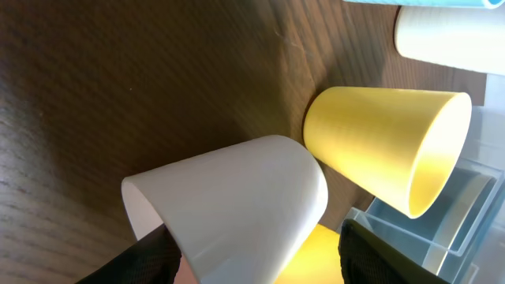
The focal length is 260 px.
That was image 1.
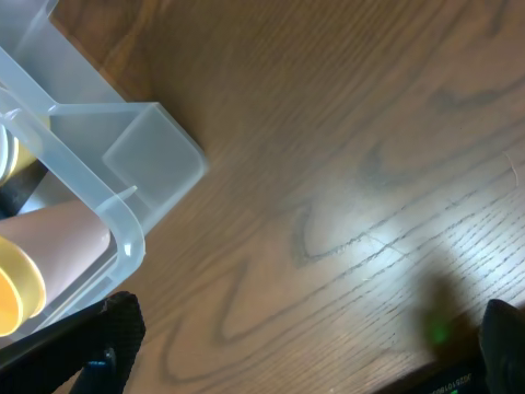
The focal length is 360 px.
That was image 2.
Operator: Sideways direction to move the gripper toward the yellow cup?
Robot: left
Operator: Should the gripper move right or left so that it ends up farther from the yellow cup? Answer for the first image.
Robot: left
